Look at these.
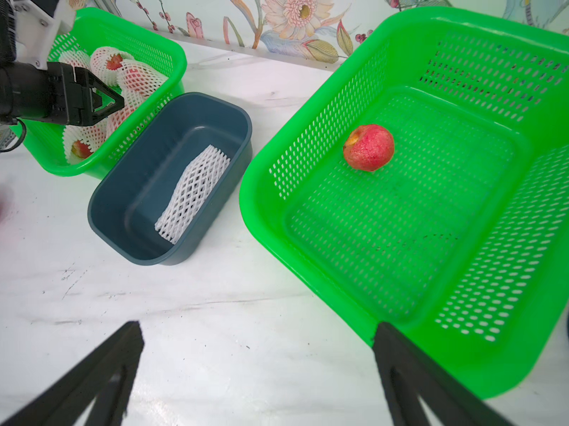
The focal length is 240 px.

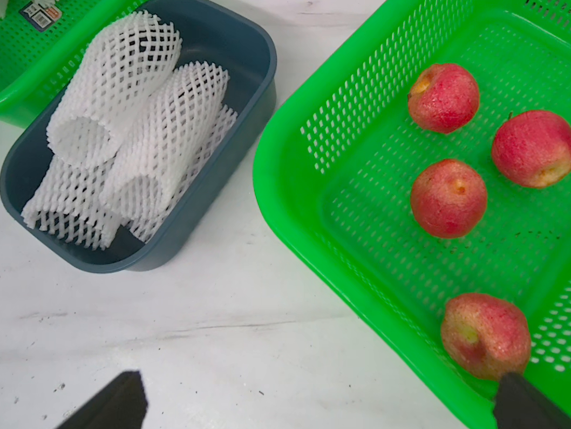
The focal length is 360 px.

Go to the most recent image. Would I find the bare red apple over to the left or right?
right
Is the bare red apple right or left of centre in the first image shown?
right
